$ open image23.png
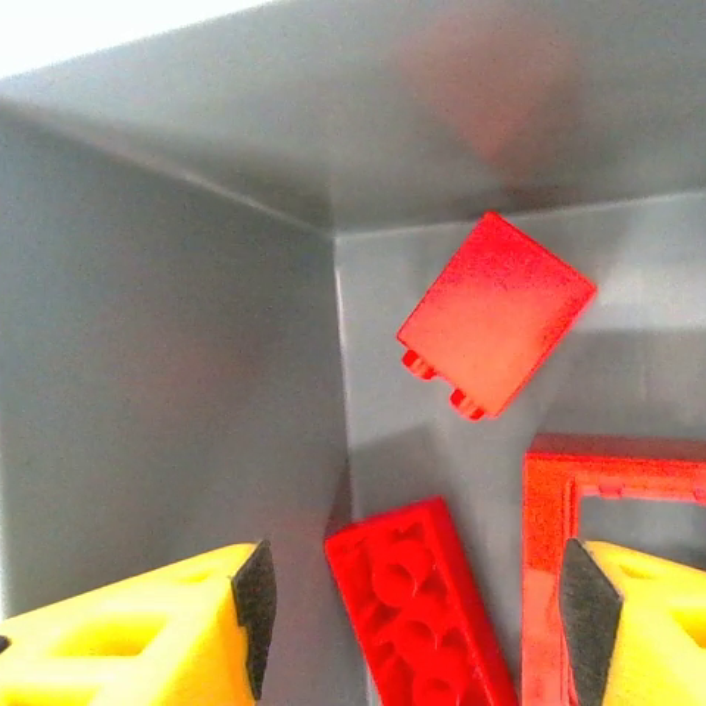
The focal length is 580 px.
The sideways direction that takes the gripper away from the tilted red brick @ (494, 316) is left.
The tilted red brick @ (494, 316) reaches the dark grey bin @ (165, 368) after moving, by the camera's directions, 6.4 cm to the left, 1.1 cm down and 3.2 cm back.
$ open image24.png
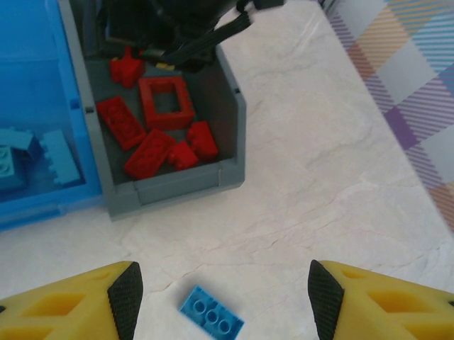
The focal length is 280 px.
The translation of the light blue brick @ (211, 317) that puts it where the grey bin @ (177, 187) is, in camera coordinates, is 3.5 cm to the left, 13.3 cm up and 1.0 cm forward.
